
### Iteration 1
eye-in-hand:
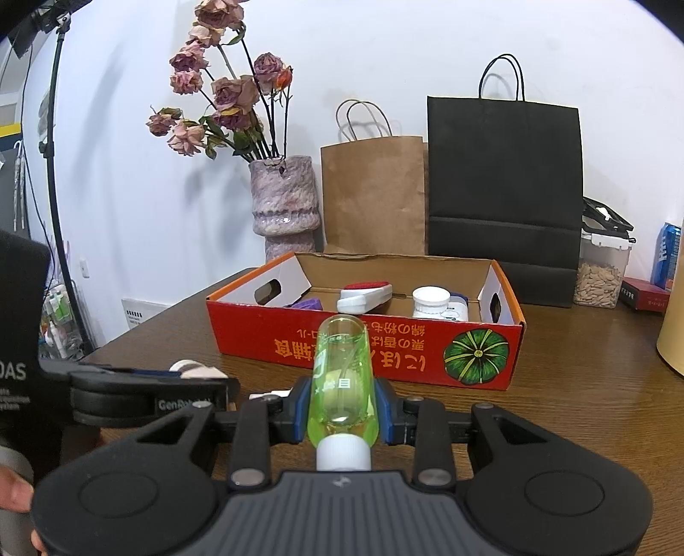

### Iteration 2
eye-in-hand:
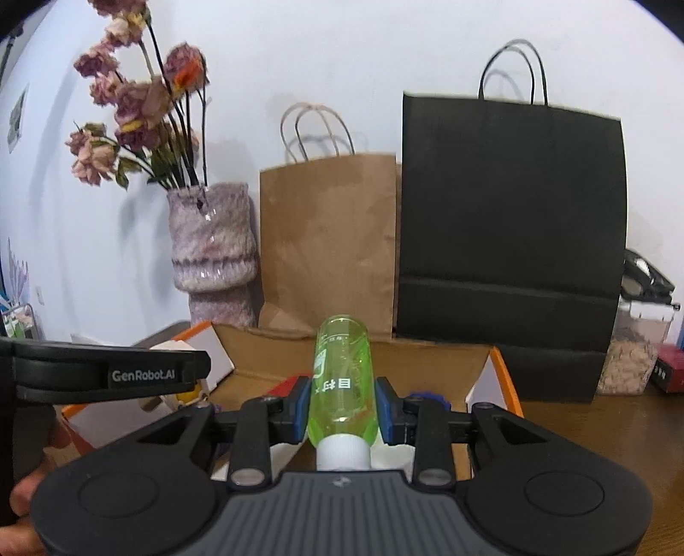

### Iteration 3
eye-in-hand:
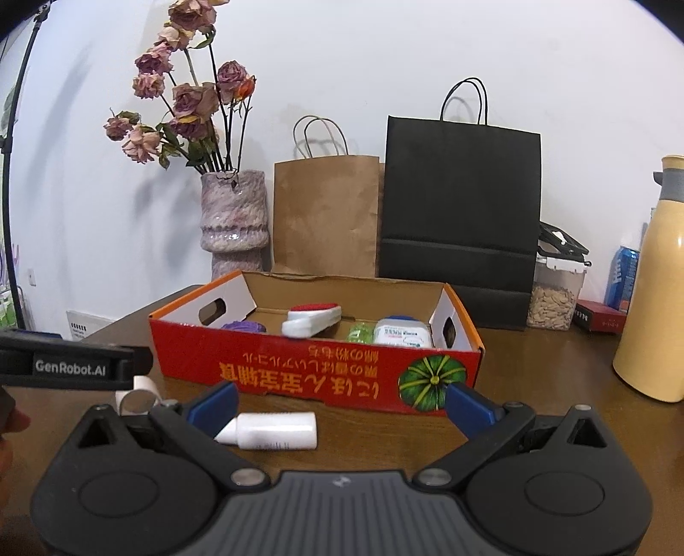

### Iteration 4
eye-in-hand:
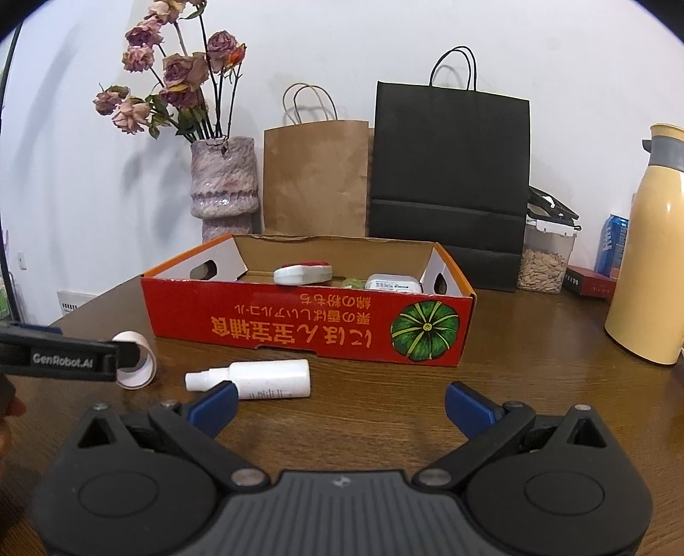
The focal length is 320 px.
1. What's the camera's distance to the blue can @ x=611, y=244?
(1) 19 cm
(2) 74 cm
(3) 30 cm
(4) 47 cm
(4) 47 cm
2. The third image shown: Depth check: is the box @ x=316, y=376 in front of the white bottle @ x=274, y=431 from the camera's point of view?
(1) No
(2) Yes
(1) No
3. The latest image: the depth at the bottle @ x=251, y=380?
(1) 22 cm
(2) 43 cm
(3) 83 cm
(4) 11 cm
(1) 22 cm
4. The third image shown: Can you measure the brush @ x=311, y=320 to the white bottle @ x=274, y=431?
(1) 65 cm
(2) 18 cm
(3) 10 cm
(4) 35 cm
(3) 10 cm
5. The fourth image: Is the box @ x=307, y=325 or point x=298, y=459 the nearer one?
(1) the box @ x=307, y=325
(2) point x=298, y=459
(2) point x=298, y=459
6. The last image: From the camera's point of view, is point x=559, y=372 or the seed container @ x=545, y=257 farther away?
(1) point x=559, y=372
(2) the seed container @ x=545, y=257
(2) the seed container @ x=545, y=257
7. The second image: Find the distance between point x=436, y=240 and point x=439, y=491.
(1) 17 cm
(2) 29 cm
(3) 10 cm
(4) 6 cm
(2) 29 cm
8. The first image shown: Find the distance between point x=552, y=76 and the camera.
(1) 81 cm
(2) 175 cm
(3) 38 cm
(3) 38 cm
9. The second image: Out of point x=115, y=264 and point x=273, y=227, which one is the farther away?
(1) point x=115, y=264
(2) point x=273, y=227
(1) point x=115, y=264
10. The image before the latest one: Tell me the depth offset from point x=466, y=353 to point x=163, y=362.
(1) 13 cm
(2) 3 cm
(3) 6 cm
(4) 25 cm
(3) 6 cm
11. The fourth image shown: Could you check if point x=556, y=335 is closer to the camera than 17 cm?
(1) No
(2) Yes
(1) No
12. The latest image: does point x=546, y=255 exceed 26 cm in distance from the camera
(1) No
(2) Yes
(2) Yes
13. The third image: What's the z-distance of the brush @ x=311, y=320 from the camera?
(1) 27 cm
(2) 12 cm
(1) 27 cm
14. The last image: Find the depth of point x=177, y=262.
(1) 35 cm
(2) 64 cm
(1) 35 cm
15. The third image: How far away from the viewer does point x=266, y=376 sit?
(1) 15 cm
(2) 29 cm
(2) 29 cm
